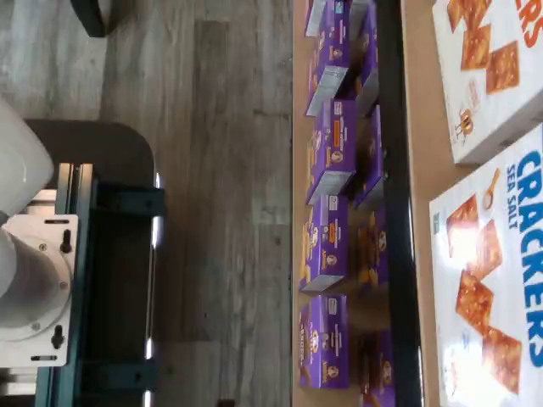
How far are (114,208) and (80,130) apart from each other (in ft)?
0.50

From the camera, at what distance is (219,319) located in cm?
104.0

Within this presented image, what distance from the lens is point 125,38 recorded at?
1.20 m

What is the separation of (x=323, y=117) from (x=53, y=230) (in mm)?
482

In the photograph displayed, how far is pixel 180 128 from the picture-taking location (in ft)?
3.78

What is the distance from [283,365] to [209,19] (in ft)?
2.70

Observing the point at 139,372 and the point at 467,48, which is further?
the point at 139,372

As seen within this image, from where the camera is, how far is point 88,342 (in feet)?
2.27

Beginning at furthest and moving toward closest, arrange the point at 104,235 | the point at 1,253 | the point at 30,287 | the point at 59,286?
1. the point at 104,235
2. the point at 59,286
3. the point at 30,287
4. the point at 1,253

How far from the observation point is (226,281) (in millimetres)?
1063

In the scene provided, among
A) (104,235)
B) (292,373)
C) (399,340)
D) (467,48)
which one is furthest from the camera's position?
(292,373)

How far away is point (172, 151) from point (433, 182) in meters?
0.83

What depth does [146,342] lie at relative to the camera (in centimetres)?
70.7

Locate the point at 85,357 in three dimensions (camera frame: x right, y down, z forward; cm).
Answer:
(-25.5, 19.0, 67.8)

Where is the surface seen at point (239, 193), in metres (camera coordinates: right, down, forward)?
(-0.086, -0.042, 1.123)

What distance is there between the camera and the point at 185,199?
1.10 m

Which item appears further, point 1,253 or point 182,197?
point 182,197

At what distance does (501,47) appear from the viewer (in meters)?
0.32

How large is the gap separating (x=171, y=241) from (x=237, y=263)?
145 mm

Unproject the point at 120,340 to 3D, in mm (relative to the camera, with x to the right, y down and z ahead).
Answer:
(-215, 174, 700)

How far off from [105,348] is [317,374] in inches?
12.41

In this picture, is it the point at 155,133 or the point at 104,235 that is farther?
the point at 155,133

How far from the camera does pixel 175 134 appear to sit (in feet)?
3.76
